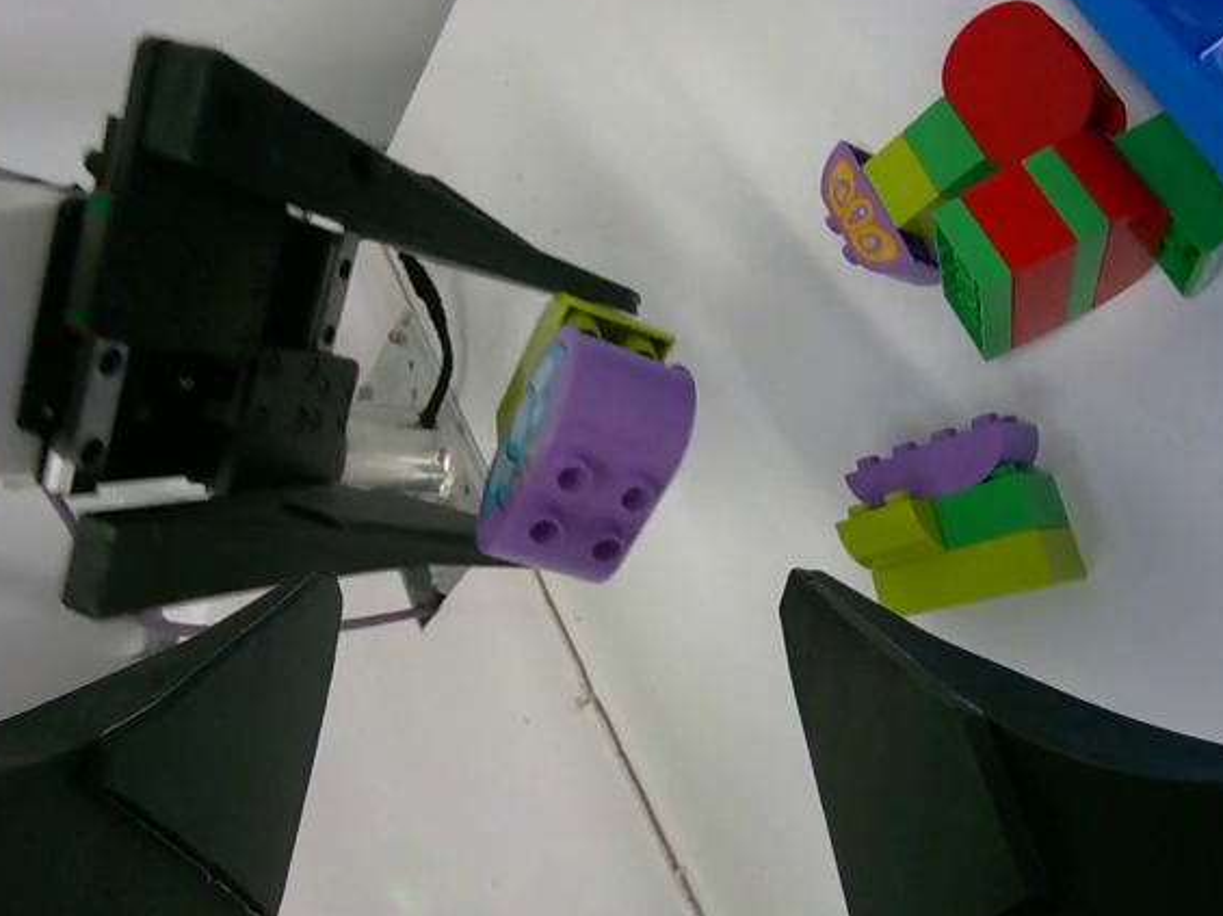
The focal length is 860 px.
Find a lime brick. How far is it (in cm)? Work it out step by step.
Pixel: (1029, 559)
Opposite edges: (880, 595), (1076, 549)
Apparent size = √((1076 - 880)² + (595 - 549)²) = 201 px
Real size ≈ 6.7 cm
Distance = focal length · real size / apparent size = 860 · 6.7 / 201 = 28.7 cm
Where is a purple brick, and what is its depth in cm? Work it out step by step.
Pixel: (592, 451)
Opposite edges: (541, 567), (633, 354)
Apparent size = √((633 - 541)² + (567 - 354)²) = 232 px
Real size ≈ 5.5 cm
Distance = focal length · real size / apparent size = 860 · 5.5 / 232 = 20.4 cm
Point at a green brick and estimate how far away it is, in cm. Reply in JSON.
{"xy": [1063, 189], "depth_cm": 24.9}
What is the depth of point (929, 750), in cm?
9.0
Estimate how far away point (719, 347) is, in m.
0.422
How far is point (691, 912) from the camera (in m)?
0.417
